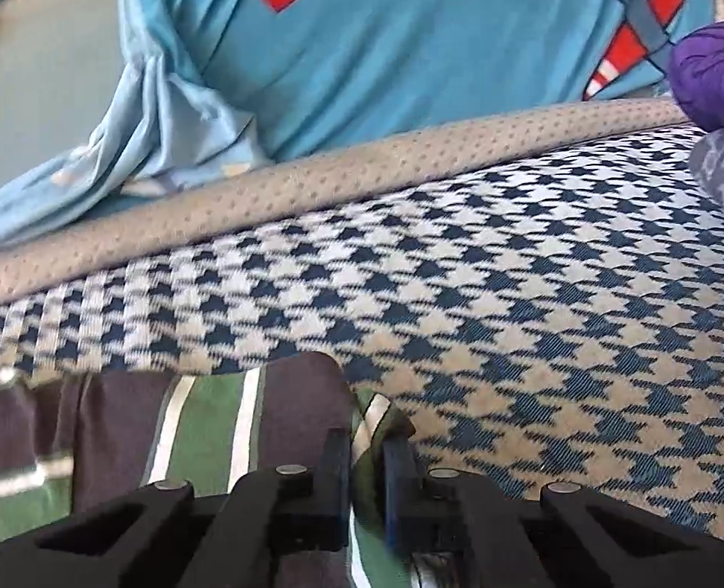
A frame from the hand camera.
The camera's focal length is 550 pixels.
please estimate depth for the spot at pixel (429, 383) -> 20.9 cm.
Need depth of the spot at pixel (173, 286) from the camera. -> 26.6 cm.
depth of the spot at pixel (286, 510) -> 8.5 cm.
